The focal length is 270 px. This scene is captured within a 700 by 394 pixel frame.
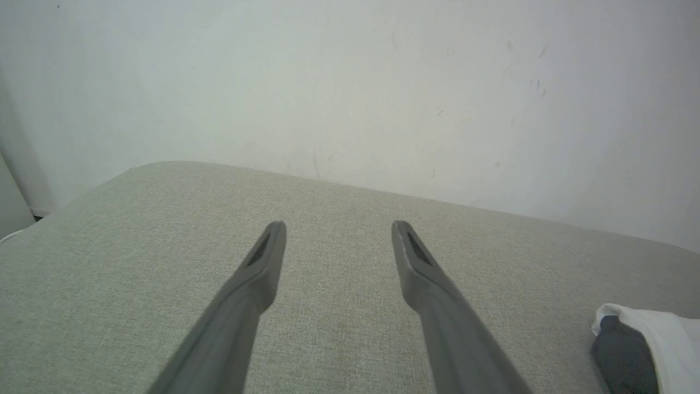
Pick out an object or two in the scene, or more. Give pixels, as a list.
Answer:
- garment (667,339)

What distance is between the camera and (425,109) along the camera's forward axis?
53.2 cm

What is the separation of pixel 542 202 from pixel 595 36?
0.341 meters

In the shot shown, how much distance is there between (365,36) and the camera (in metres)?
0.477

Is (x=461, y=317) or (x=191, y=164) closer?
(x=461, y=317)

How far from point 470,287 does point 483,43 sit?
426 mm

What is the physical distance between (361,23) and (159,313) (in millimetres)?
499

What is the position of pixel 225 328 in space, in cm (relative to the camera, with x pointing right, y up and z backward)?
(-2.8, -3.2, -6.2)

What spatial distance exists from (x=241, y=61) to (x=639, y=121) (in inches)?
31.27

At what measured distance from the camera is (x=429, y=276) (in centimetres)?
7.4

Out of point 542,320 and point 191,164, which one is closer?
point 542,320

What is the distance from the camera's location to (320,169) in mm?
616

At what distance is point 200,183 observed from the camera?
39.5 centimetres

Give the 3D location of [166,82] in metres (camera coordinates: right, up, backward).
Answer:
(-0.370, 0.222, -0.544)

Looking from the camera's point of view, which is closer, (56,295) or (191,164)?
(56,295)

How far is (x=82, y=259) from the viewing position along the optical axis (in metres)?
0.240

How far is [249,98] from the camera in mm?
549

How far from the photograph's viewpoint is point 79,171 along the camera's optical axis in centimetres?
67.2
